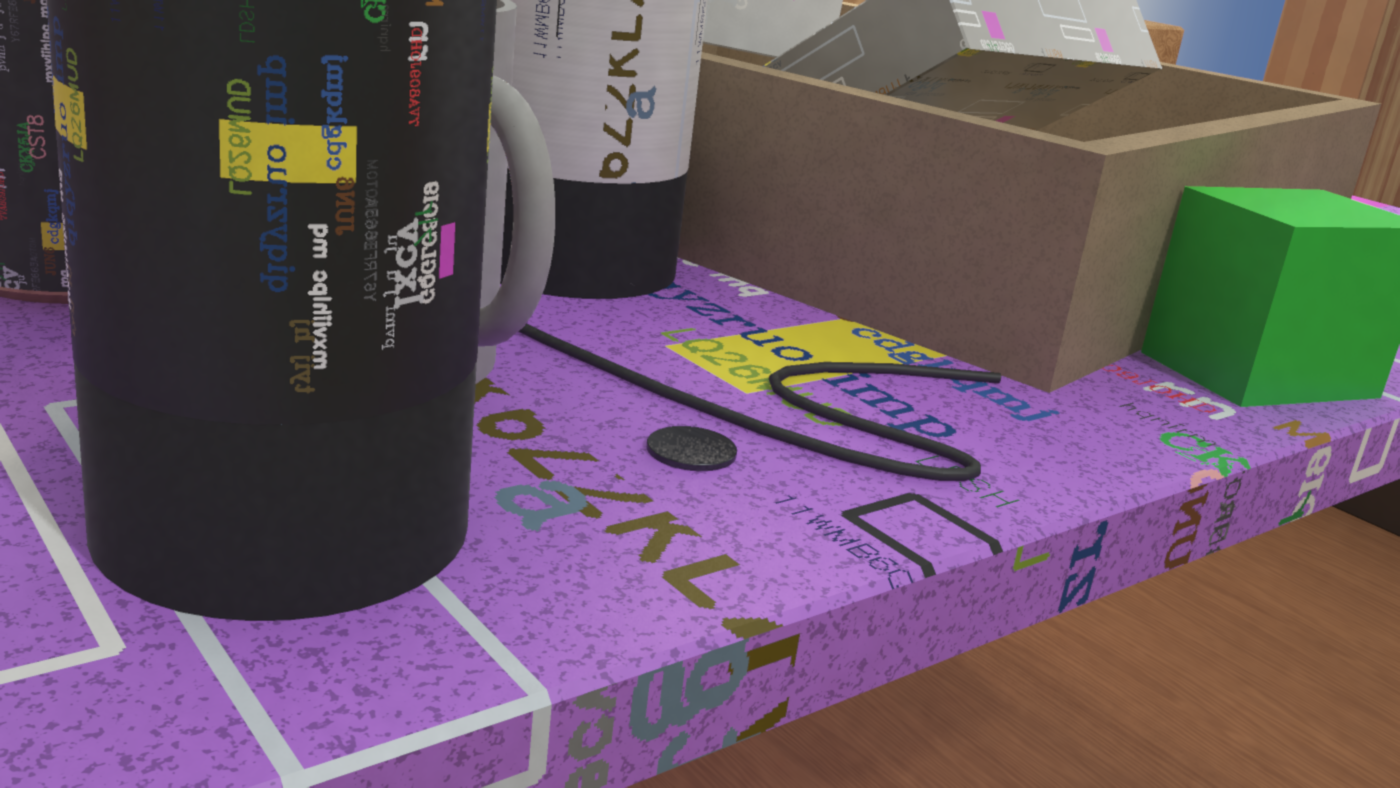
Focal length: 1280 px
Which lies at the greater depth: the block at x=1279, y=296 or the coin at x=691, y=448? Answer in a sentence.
In terms of distance to the camera, between the block at x=1279, y=296 and the coin at x=691, y=448 the larger belongs to the block.
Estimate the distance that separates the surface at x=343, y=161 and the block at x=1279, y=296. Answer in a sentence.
Measured point to point, the surface at x=343, y=161 and the block at x=1279, y=296 are 30.1 cm apart.
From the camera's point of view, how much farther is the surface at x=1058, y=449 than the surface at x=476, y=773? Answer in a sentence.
The front-to-back separation from the surface at x=476, y=773 back to the surface at x=1058, y=449 is 13.5 cm.
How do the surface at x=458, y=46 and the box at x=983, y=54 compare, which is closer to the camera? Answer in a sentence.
Between the box at x=983, y=54 and the surface at x=458, y=46, the nearer to the camera turns out to be the surface at x=458, y=46.
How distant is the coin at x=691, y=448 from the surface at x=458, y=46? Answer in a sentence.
The distance separating the surface at x=458, y=46 and the coin at x=691, y=448 is roughly 13.5 cm.
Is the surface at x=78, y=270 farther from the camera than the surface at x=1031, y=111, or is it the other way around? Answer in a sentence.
Between the surface at x=78, y=270 and the surface at x=1031, y=111, the more distant from the lens is the surface at x=1031, y=111.
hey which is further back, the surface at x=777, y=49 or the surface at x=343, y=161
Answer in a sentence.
Comparing the surface at x=777, y=49 with the surface at x=343, y=161, the object at greater depth is the surface at x=777, y=49.
